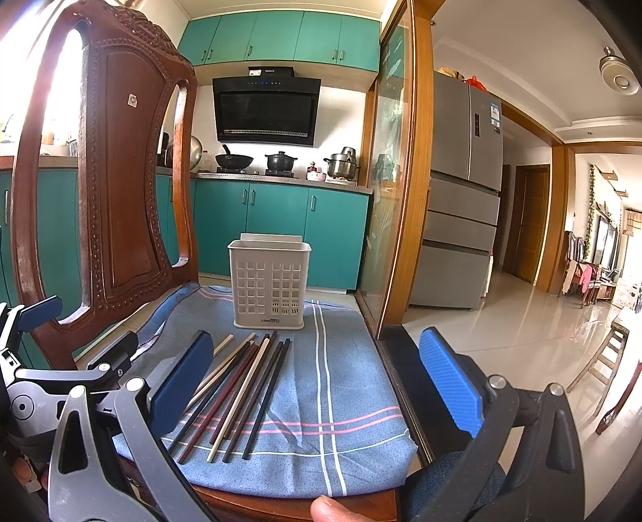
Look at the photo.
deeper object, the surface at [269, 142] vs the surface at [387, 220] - The surface at [269, 142]
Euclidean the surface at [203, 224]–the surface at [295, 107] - 1.17 meters
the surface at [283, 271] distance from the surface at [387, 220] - 1.02 meters
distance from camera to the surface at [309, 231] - 1.72 meters
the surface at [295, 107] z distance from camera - 1.73 meters
